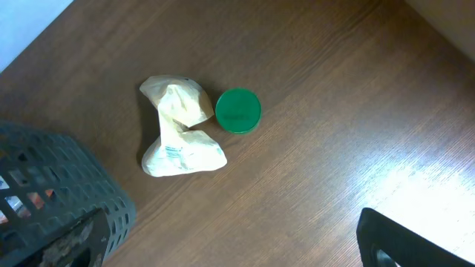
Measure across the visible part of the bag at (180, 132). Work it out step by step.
Actual size ≈ 16.0 cm
Edges: (174, 76), (185, 174)
Size in pixels = √((185 - 174)² + (174 - 76)²) = 99 px
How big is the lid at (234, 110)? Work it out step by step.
Actual size ≈ 6.7 cm
Edges: (214, 110), (261, 110)
Size in pixels = 261 - 214 = 47 px
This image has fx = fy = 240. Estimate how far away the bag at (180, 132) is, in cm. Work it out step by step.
Distance from the camera = focal length · actual size / size in pixels = 240 · 16.0 / 99 = 38.8 cm
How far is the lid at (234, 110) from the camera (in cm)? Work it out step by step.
Distance from the camera = focal length · actual size / size in pixels = 240 · 6.7 / 47 = 34.2 cm
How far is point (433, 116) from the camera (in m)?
0.41
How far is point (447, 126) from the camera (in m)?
0.40
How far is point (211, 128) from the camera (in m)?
0.43
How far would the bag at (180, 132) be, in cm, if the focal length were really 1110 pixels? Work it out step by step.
Distance from the camera = focal length · actual size / size in pixels = 1110 · 16.0 / 99 = 179.4 cm
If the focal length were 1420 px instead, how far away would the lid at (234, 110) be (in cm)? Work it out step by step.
Distance from the camera = focal length · actual size / size in pixels = 1420 · 6.7 / 47 = 202.4 cm
